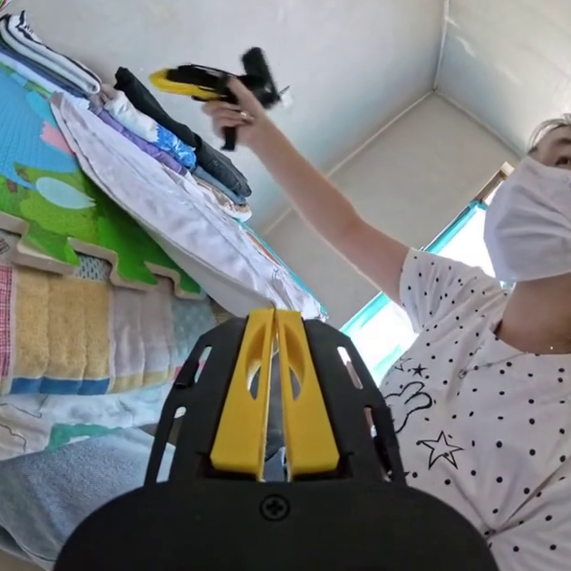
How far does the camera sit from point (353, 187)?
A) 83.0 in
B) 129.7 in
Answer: A
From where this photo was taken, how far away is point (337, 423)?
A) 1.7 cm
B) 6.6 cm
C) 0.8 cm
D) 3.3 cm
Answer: B
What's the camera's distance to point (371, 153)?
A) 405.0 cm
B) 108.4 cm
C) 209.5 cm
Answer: C
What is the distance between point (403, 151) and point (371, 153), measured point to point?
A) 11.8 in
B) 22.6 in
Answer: A
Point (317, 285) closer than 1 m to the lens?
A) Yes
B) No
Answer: B
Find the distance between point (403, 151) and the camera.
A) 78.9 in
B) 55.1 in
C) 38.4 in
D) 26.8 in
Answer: A
